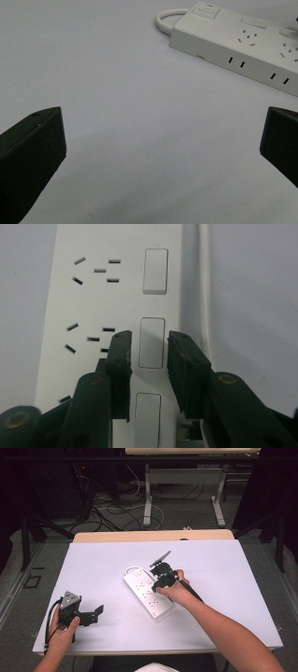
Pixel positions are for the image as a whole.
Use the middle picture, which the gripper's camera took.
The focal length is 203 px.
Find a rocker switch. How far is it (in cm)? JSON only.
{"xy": [152, 342], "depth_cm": 11.8}
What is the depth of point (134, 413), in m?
0.114
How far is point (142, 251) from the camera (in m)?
0.128
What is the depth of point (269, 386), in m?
0.128
